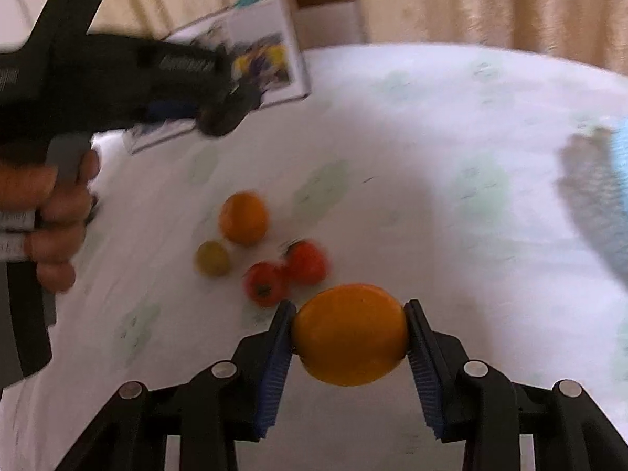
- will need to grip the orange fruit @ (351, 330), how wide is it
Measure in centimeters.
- Roughly 3.7 centimeters.
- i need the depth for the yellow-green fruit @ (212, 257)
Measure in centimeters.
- It's 20.4 centimeters away.
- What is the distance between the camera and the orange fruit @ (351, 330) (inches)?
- Somewhere near 3.8 inches.
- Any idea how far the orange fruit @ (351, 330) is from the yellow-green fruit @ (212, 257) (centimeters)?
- It comes to 14.3 centimeters.
